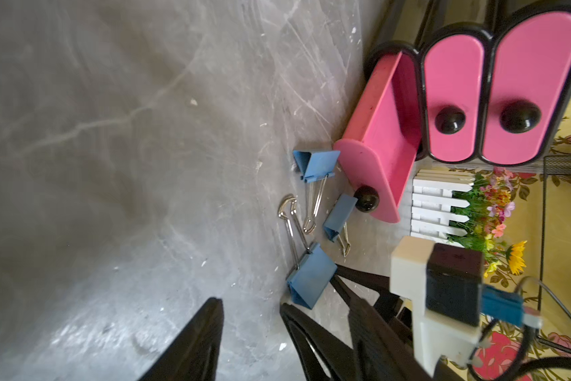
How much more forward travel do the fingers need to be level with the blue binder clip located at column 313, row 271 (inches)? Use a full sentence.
The blue binder clip located at column 313, row 271 lies ahead of the gripper tips, along the gripper axis, by 3.8 in.
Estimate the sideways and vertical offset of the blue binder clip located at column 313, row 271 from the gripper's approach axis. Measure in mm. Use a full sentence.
The sideways and vertical offset from the gripper's axis to the blue binder clip located at column 313, row 271 is 30 mm right and 83 mm down.
